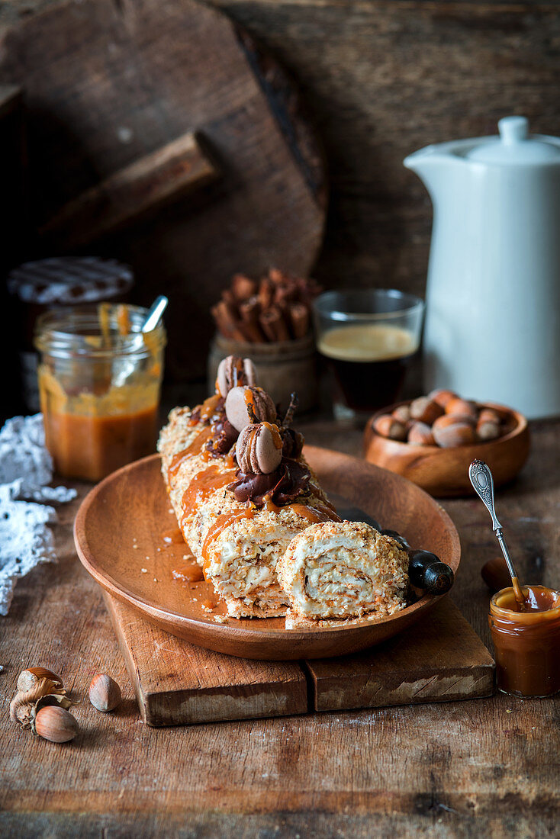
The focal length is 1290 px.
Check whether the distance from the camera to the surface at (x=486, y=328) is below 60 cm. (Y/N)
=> N
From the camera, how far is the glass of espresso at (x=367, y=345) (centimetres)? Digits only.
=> 104.7
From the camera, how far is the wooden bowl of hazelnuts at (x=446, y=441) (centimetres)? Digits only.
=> 91.5
